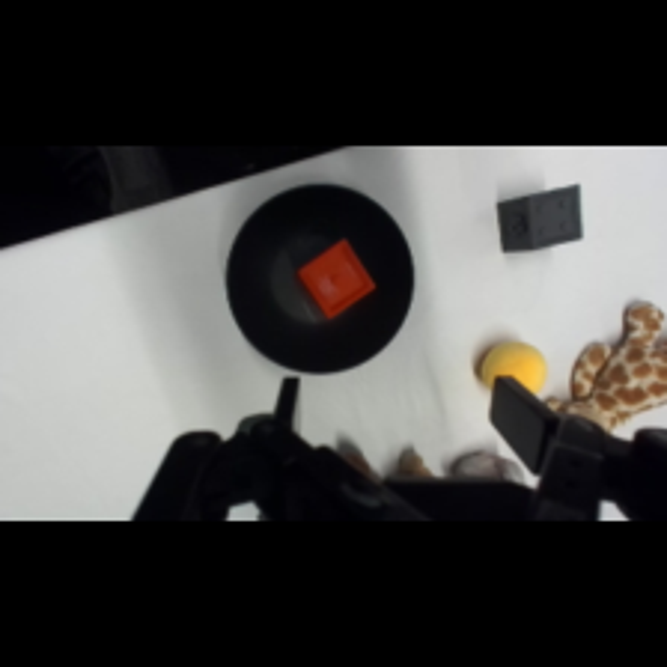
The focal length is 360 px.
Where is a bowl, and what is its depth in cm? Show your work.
Location: (272, 233)
Edge pixels: (279, 197), (362, 362)
Apparent span = sqrt((362 - 279)**2 + (362 - 197)**2) = 185 px
Actual span ~ 17.5 cm
Depth = focal length * actual span / apparent span = 360 * 17.5 / 185 = 34.1 cm
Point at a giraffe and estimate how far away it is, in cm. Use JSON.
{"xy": [626, 364], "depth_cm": 42.4}
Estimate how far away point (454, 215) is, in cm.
40.4
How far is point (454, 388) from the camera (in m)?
0.446
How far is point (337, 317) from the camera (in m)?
0.407
